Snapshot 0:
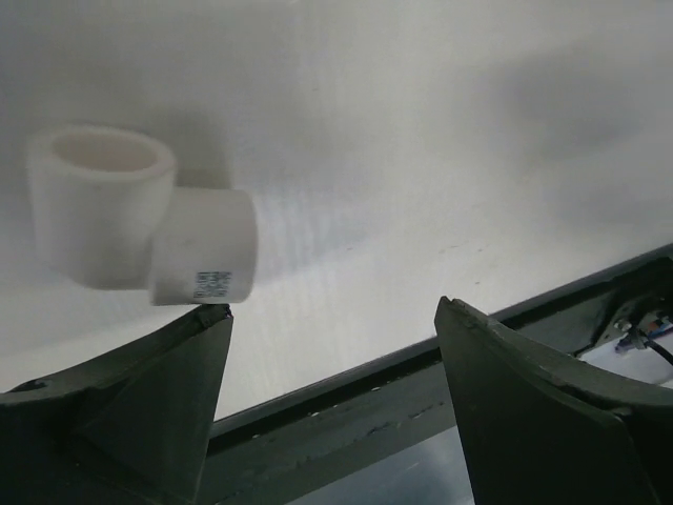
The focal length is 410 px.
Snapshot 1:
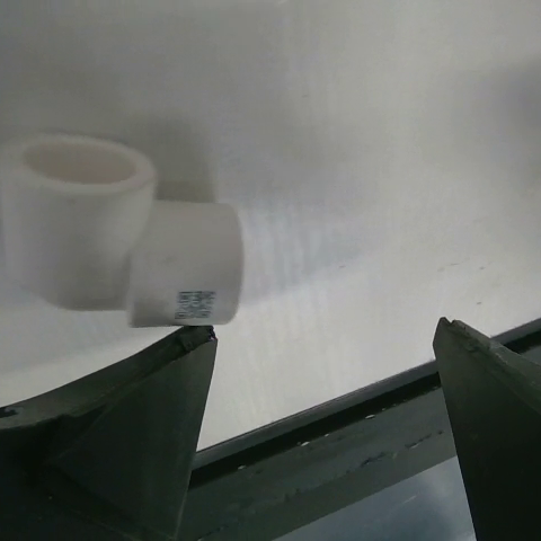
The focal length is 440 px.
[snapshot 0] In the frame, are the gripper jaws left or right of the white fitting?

right

